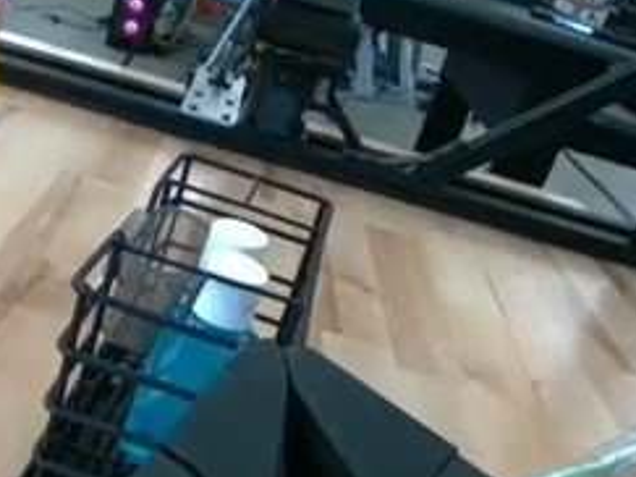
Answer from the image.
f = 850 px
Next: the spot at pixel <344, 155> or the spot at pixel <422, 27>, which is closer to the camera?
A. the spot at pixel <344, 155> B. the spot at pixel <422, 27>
A
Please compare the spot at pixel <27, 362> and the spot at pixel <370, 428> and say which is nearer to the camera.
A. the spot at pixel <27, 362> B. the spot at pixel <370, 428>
B
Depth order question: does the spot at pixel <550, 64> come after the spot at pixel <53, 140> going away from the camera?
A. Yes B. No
A
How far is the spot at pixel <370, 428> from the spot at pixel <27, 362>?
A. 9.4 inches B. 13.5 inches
B
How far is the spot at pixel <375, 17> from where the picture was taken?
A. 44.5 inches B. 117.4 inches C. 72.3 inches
A
